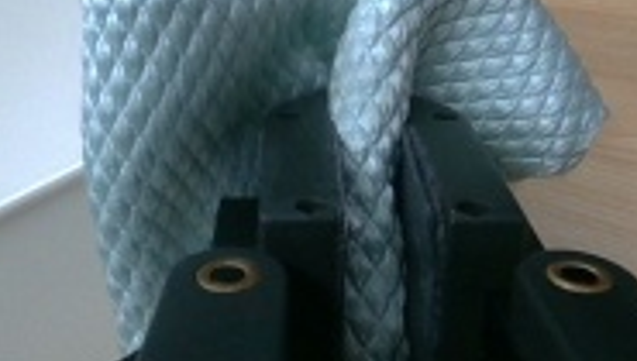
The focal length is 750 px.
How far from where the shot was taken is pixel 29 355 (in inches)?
5.12

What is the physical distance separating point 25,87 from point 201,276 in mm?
249

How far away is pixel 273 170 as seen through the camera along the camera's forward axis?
8.5 cm

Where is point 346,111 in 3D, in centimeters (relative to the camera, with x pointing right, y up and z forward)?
(0.3, 0.9, 9.5)

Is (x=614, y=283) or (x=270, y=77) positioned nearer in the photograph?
(x=614, y=283)

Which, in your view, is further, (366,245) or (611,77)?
(611,77)

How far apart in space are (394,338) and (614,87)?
0.223 m

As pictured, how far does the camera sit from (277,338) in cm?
6.3

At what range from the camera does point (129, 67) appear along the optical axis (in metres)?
0.092

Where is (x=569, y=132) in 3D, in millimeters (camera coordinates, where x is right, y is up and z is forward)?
(36, 7, 109)

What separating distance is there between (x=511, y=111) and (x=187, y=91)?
4.5cm

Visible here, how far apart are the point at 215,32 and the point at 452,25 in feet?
0.106

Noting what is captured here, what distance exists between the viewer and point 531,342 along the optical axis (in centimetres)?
6.9

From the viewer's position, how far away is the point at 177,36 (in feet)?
0.300

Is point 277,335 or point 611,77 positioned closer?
point 277,335

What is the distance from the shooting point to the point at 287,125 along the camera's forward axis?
0.095 m

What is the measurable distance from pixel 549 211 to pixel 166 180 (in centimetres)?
18.6

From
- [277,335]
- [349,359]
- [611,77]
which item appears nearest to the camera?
[277,335]

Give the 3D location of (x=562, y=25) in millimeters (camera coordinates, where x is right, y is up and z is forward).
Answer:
(102, 65, 312)

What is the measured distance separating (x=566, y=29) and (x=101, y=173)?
0.852 feet

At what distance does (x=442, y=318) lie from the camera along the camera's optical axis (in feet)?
0.261

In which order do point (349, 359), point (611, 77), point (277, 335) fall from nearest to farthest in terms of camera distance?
point (277, 335) → point (349, 359) → point (611, 77)

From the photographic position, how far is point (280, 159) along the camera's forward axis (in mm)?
87
